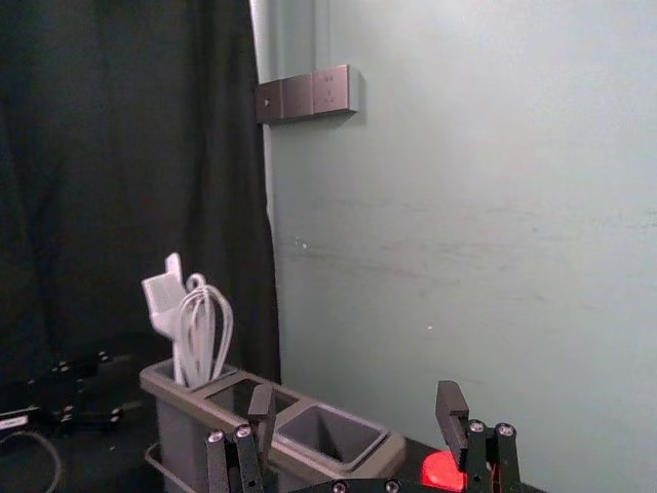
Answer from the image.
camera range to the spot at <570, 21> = 24 in.
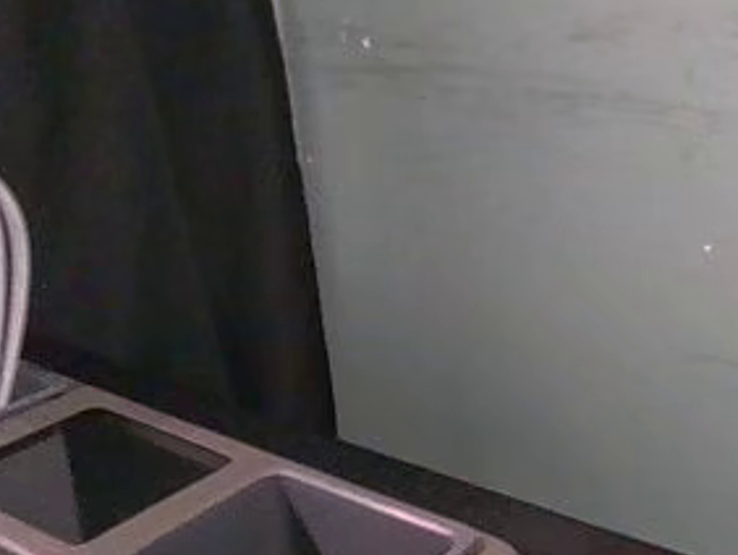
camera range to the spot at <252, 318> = 40 in.
